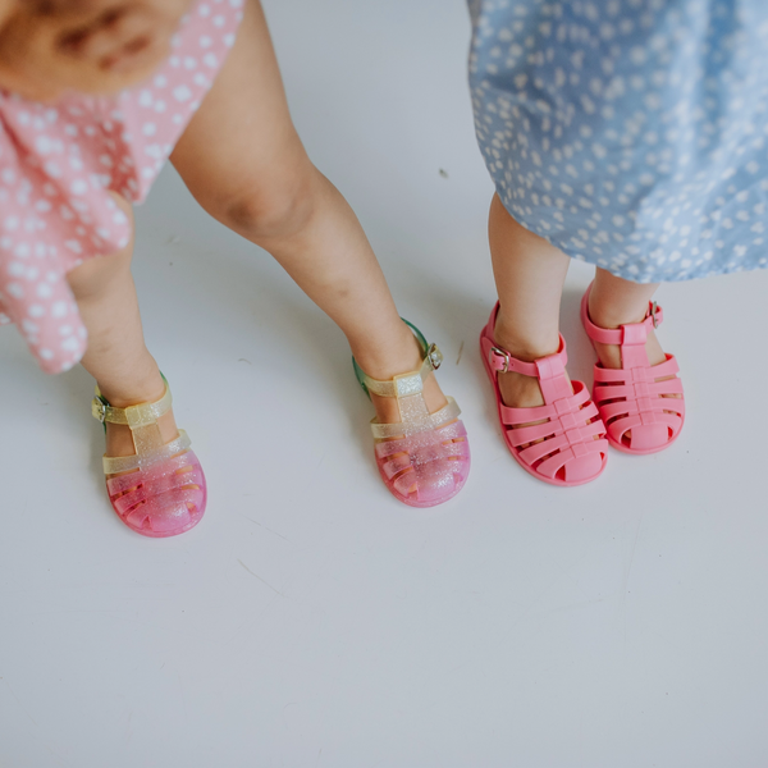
Would you mind estimating how wide the pink glitter jelly sandal @ column 419, row 437 is? (in mm)

60 mm

How far from the camera would you say the pink glitter jelly sandal @ column 419, row 437 is? (in mm)

659 mm

